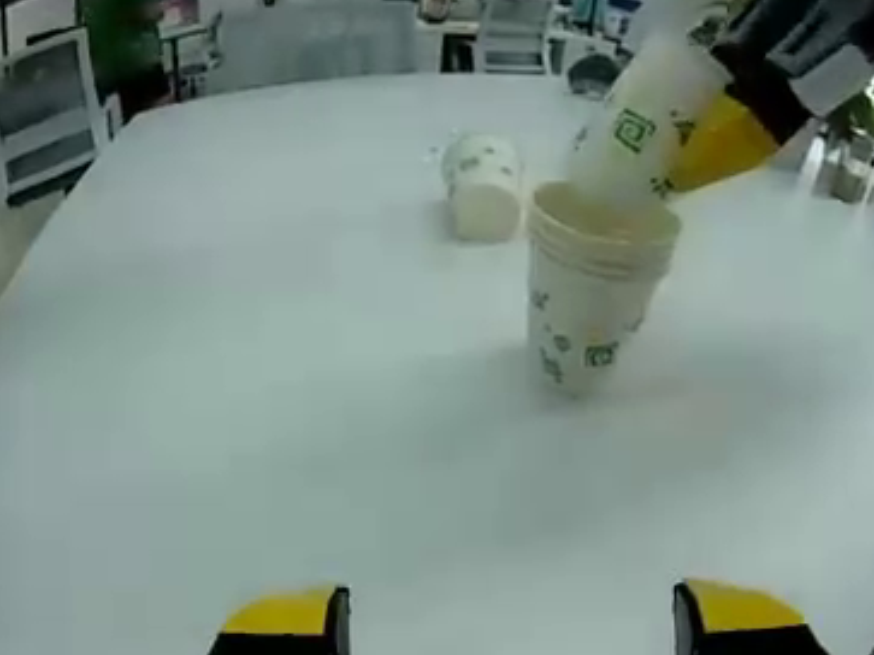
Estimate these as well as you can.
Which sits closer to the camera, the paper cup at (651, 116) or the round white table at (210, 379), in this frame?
I'd say the paper cup.

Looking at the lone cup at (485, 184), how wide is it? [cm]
It's about 6.0 centimetres across.

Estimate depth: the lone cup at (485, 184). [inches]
14.6 inches.

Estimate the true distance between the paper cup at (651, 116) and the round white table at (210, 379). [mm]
Somewhere around 271 millimetres.

